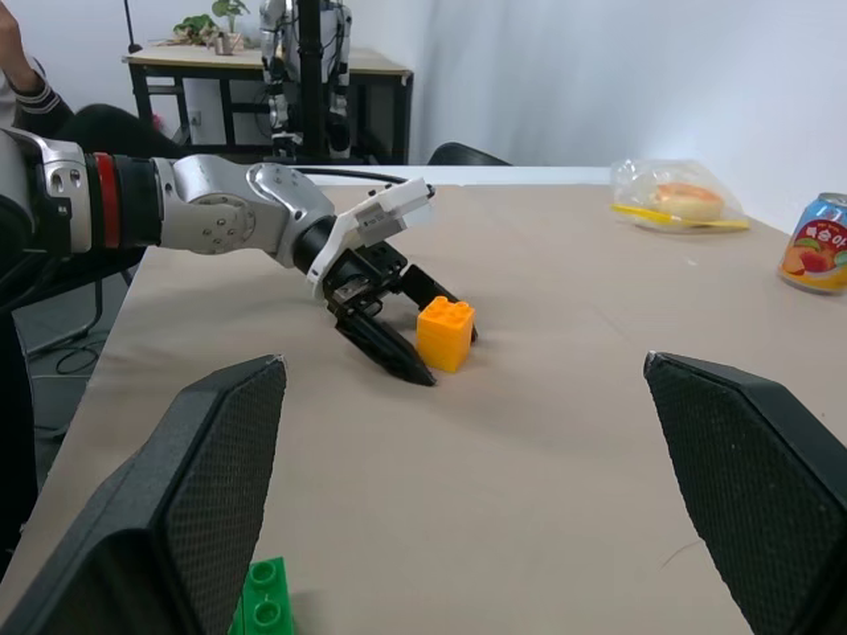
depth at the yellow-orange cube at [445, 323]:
339 mm
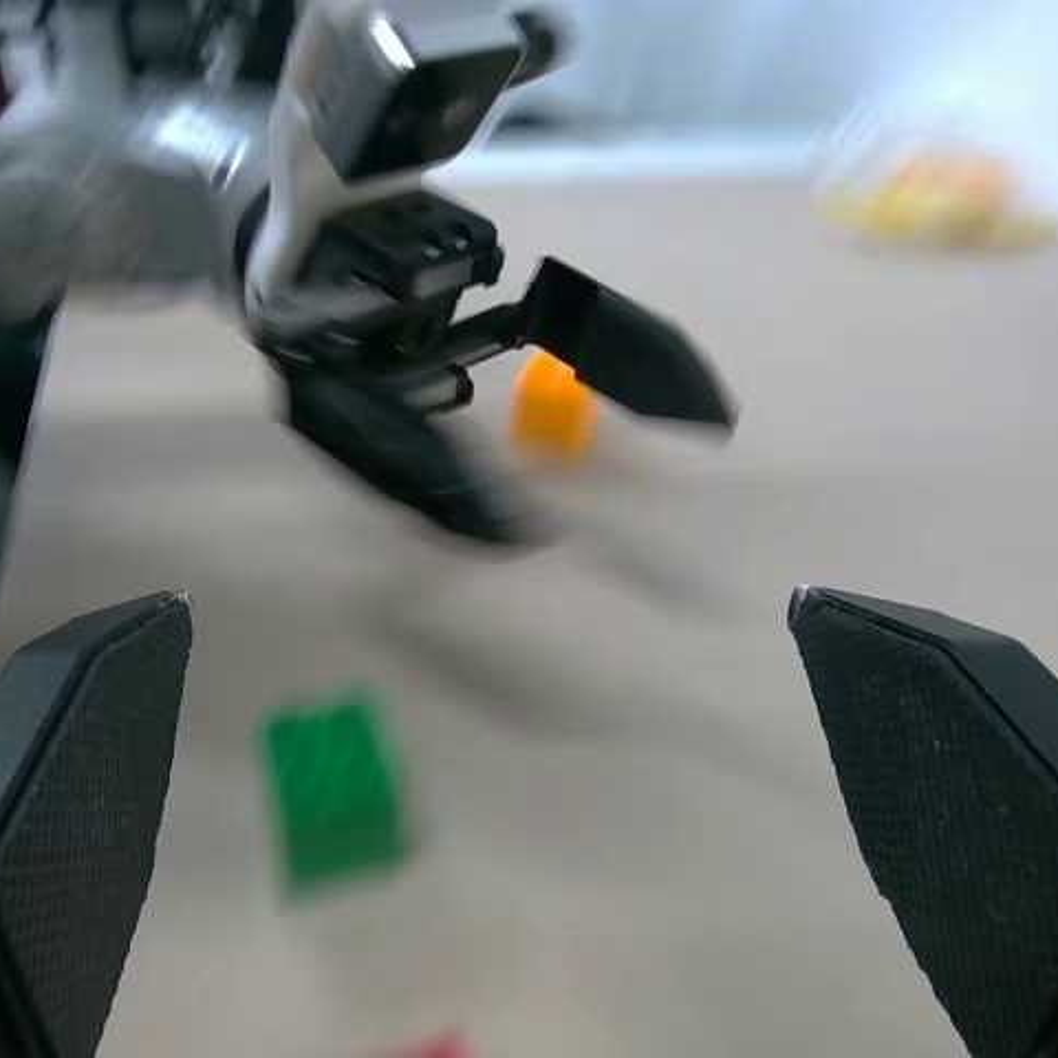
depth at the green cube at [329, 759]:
194 mm
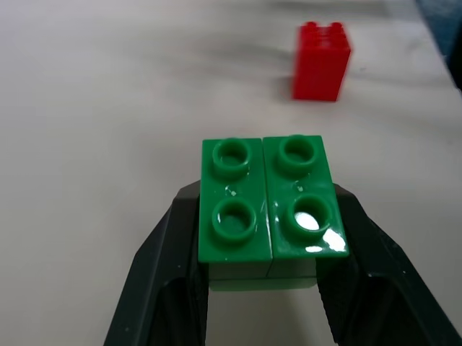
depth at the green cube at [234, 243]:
63 mm
